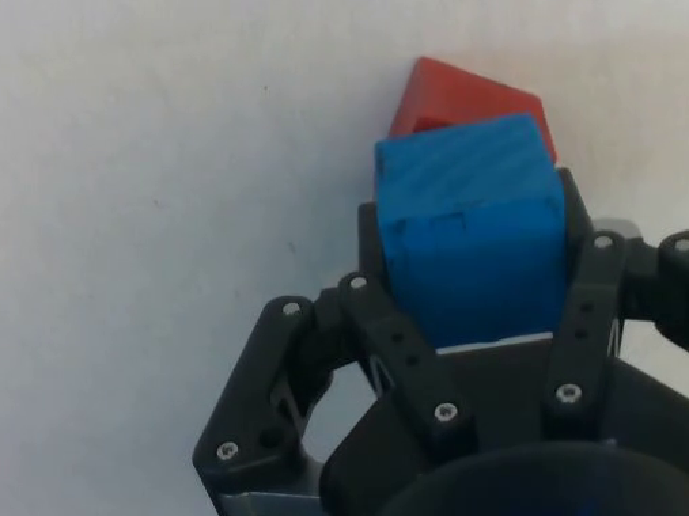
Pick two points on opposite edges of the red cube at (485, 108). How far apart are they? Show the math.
Physical size: about 5.1 cm
Edge pixels: (402, 96), (545, 117)
Apparent size = sqrt((545 - 402)^2 + (117 - 96)^2) = 145 px
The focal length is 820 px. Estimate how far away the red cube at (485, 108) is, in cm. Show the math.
Depth = focal length * physical size / apparent size = 820 * 5.1 / 145 = 28.8 cm
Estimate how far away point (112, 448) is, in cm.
44.2
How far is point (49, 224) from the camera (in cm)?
35.3
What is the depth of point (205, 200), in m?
0.343
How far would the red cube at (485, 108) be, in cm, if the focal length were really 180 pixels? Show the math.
Depth = focal length * physical size / apparent size = 180 * 5.1 / 145 = 6.3 cm
